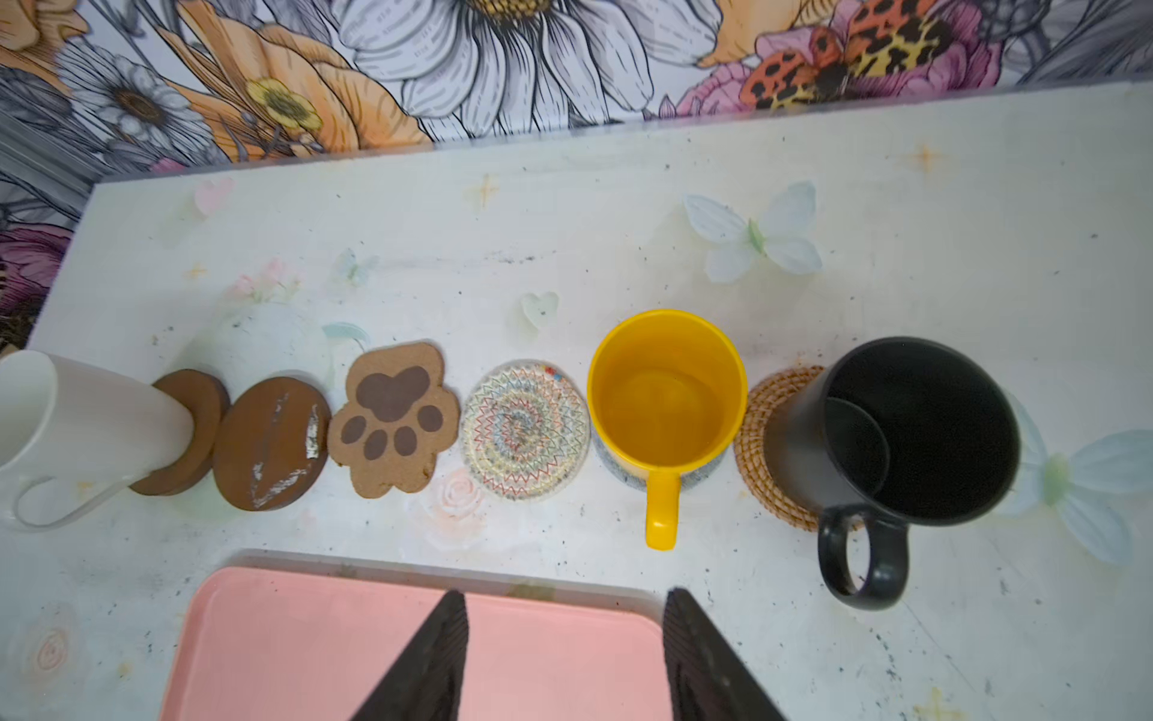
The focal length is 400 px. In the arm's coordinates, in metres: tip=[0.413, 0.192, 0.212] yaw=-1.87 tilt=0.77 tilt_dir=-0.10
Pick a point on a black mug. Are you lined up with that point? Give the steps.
Black mug: pixel (895, 441)
Going straight down, the gripper lands at: (615, 540)
Gap right in the image ≈ 0.179 m
Gap up in the image ≈ 0.057 m
Image right, in the arm's axes = (cos(yaw), sin(yaw)) = (cos(-1.87), sin(-1.87)) = (-0.295, -0.956)
Image up, in the arm's axes = (-sin(yaw), cos(yaw)) = (0.956, -0.295)
Move = gap right × image right + gap up × image up = 0.179 × (-0.295, -0.956) + 0.057 × (0.956, -0.295) = (0.002, -0.188) m
Target = tip + move = (0.413, 0.192) + (0.002, -0.188) = (0.415, 0.004) m
Distance to move = √(0.002² + (-0.188)²) = 0.188 m
Lined up (within 0.02 m)? 0.188 ≥ 0.02, so no
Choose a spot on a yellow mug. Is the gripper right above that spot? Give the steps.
Yellow mug: pixel (666, 374)
Going straight down, the gripper lands at: (615, 540)
Gap right in the image ≈ 0.043 m
Gap up in the image ≈ 0.108 m
Image right, in the arm's axes = (cos(yaw), sin(yaw)) = (cos(-1.87), sin(-1.87)) = (-0.295, -0.956)
Image up, in the arm's axes = (-sin(yaw), cos(yaw)) = (0.956, -0.295)
Move = gap right × image right + gap up × image up = 0.043 × (-0.295, -0.956) + 0.108 × (0.956, -0.295) = (0.091, -0.073) m
Target = tip + move = (0.413, 0.192) + (0.091, -0.073) = (0.504, 0.119) m
Distance to move = √(0.091² + (-0.073)²) = 0.117 m
Lined up (within 0.02 m)? 0.117 ≥ 0.02, so no
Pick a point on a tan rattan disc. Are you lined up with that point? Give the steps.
Tan rattan disc: pixel (778, 504)
Going straight down, the gripper lands at: (615, 540)
Gap right in the image ≈ 0.112 m
Gap up in the image ≈ 0.022 m
Image right, in the arm's axes = (cos(yaw), sin(yaw)) = (cos(-1.87), sin(-1.87)) = (-0.295, -0.956)
Image up, in the arm's axes = (-sin(yaw), cos(yaw)) = (0.956, -0.295)
Move = gap right × image right + gap up × image up = 0.112 × (-0.295, -0.956) + 0.022 × (0.956, -0.295) = (-0.012, -0.114) m
Target = tip + move = (0.413, 0.192) + (-0.012, -0.114) = (0.401, 0.078) m
Distance to move = √((-0.012)² + (-0.114)²) = 0.115 m
Lined up (within 0.02 m)? 0.115 ≥ 0.02, so no
